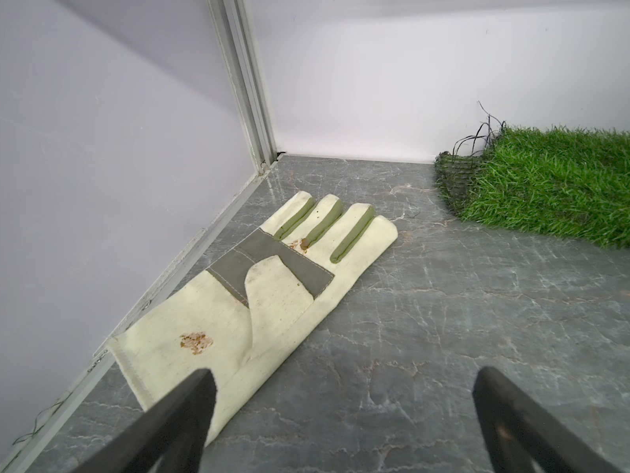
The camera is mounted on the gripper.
The camera is separated from pixel (x=291, y=395) by 7.6 inches.
From the lens, pixel (x=367, y=281) is about 9.9 inches away.
The range offset of pixel (x=421, y=98) beyond pixel (x=78, y=243) is 4.3 inches.
From the viewpoint of this photo, pixel (x=42, y=144) is 9.4 inches away.
Measured from the camera, pixel (x=579, y=153) is 11.3 inches away.
Pixel (x=42, y=144) and pixel (x=579, y=153) are 21.2 inches apart.
